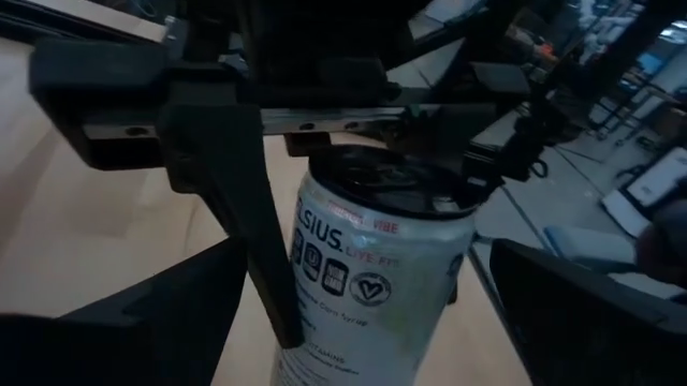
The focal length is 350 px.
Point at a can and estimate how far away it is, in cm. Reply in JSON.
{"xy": [384, 219], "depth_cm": 9.3}
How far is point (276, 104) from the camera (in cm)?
13.2
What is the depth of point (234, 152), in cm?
10.6
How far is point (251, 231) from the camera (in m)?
0.109
